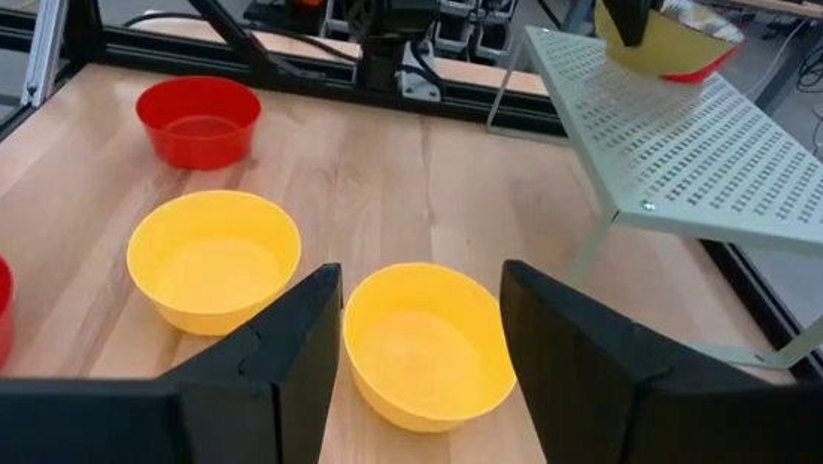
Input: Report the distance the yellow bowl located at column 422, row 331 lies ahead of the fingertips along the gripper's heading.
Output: The forward distance from the fingertips along the tool axis to the yellow bowl located at column 422, row 331 is 8.4 in.
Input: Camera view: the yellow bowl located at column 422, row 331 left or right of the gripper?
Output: Relative to my fingers, the yellow bowl located at column 422, row 331 is on my right.
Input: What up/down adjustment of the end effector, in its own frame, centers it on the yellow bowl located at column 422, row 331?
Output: In the gripper's own frame, the vertical correction needed to align with the yellow bowl located at column 422, row 331 is 6.7 in down.
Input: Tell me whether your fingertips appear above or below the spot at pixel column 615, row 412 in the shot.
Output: The fingertips appear above the spot at pixel column 615, row 412 in the shot.
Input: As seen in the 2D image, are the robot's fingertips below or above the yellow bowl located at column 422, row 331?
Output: In the 2D image, the robot's fingertips are above the yellow bowl located at column 422, row 331.
